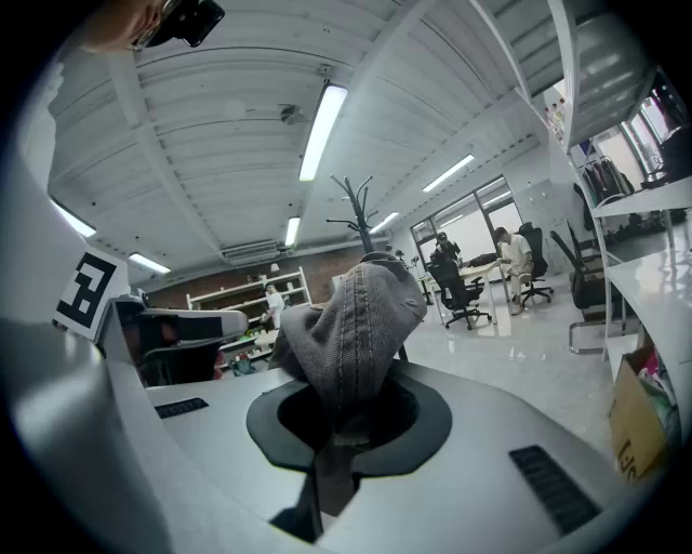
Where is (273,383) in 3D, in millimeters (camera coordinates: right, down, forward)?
(-41, 57, 72)

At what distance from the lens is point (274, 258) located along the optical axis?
14.663 ft

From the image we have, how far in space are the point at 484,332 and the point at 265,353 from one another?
4.330 m

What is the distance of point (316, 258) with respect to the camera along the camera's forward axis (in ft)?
16.580

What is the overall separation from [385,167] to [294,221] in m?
1.902

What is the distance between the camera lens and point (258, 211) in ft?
8.785

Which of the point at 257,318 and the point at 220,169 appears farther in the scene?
the point at 257,318

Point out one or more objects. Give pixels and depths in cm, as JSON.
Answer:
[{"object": "coat rack", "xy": [356, 206], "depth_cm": 94.8}]

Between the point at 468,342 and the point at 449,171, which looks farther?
the point at 449,171

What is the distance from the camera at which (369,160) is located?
228.6 cm

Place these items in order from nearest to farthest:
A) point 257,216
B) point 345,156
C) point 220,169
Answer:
point 220,169
point 345,156
point 257,216

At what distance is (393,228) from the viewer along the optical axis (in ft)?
17.916

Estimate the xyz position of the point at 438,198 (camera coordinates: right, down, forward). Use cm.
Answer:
(253.1, -226.0, 417.6)

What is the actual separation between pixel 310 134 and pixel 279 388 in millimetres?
1834

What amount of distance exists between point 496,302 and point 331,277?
4.221m

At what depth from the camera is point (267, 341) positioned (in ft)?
5.478

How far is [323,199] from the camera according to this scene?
10.015 ft

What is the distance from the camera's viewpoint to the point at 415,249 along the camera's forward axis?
515.3cm
